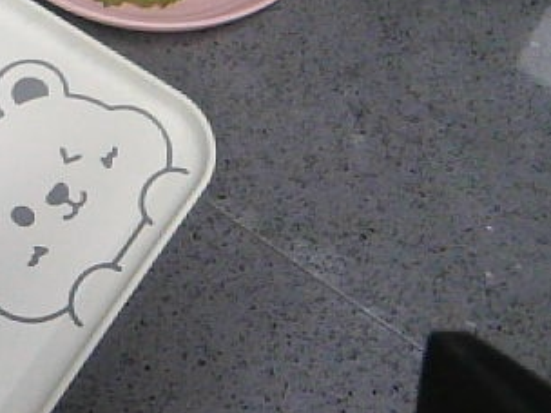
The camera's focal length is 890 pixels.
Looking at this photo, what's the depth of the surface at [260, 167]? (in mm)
It's about 422mm away.
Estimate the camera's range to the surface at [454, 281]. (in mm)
It's 422mm away.
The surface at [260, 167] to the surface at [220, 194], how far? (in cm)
Somewhere around 2.4cm.
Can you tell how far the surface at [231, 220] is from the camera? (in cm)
Somewhere near 40.9cm.
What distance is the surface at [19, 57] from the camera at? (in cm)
I'd say 41.1cm.
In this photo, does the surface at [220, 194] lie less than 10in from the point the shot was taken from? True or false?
false
